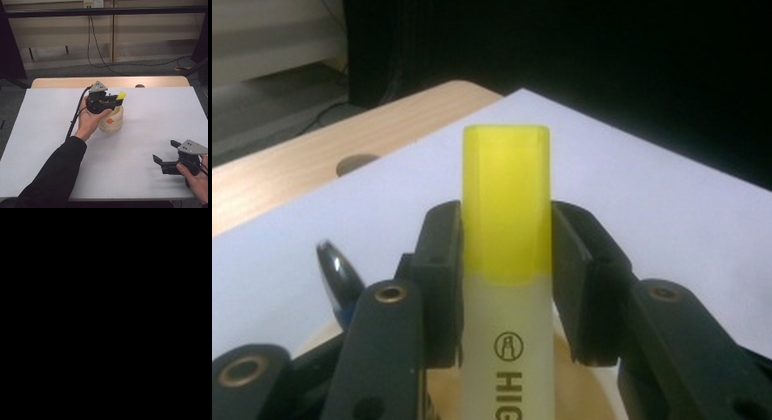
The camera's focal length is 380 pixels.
Along the camera's viewing axis, the yellow highlighter located at <505, 254> is 87 mm out.
Of the spot at <498, 172> and the spot at <581, 37>, nearest the camera position is the spot at <498, 172>.
By my estimate, the spot at <270, 94> is 1686 mm from the camera.
